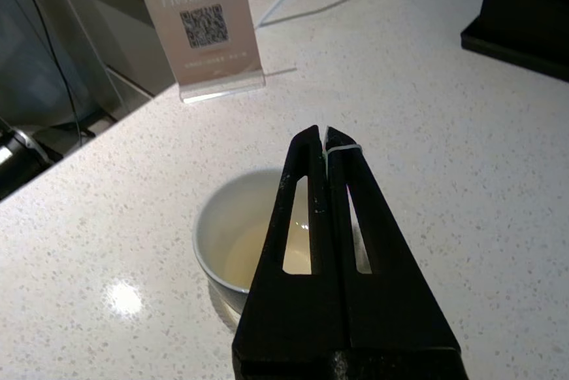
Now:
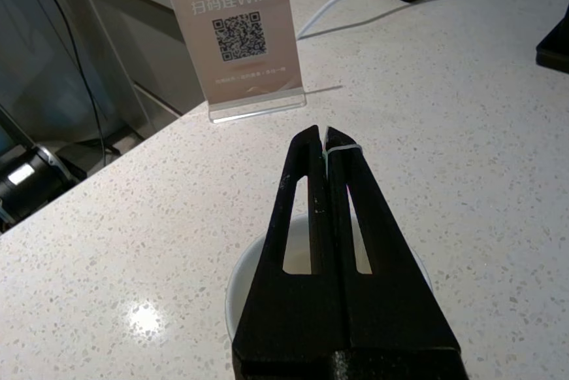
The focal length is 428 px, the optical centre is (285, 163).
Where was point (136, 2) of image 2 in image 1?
out of view
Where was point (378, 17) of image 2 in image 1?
[331, 5]
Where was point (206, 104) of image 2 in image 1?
[176, 86]
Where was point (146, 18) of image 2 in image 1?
[117, 4]
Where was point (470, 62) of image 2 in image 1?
[407, 46]
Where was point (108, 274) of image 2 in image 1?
[96, 231]
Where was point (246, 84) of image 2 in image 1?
[212, 67]
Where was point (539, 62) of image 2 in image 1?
[463, 46]
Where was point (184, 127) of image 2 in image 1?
[158, 106]
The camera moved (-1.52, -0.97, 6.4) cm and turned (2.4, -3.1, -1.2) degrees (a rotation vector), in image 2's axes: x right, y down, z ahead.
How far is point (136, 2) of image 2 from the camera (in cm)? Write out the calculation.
Match in image 1: out of view, so can't triangulate
Depth by eye ≈ 84.3 cm
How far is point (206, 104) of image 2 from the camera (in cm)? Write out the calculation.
Match in image 1: (176, 86)
Lens distortion: small
Corrected for the turn = (176, 86) rotated by (-2.4, 3.1, 1.2) degrees = (202, 103)
Shift in x = 202 − 206 = -4 px, too small to triangulate
Depth by eye ≈ 43.1 cm
